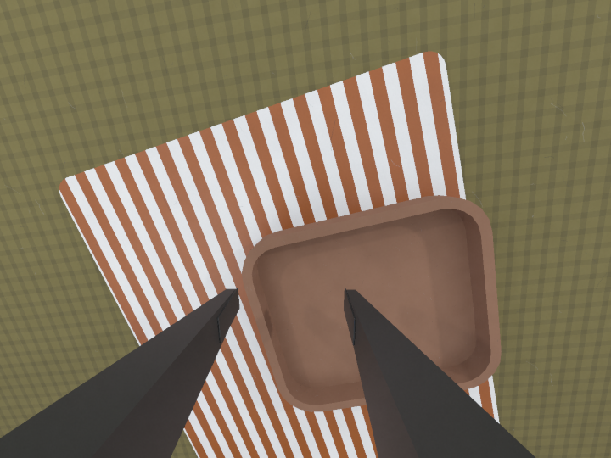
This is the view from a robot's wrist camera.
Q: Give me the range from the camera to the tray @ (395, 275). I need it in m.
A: 0.155
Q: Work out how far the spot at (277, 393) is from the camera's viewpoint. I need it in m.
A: 0.186
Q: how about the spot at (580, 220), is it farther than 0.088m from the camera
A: Yes
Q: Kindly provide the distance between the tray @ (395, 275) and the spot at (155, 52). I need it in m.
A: 0.210
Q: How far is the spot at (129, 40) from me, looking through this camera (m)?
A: 0.135
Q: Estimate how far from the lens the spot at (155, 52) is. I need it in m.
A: 0.135
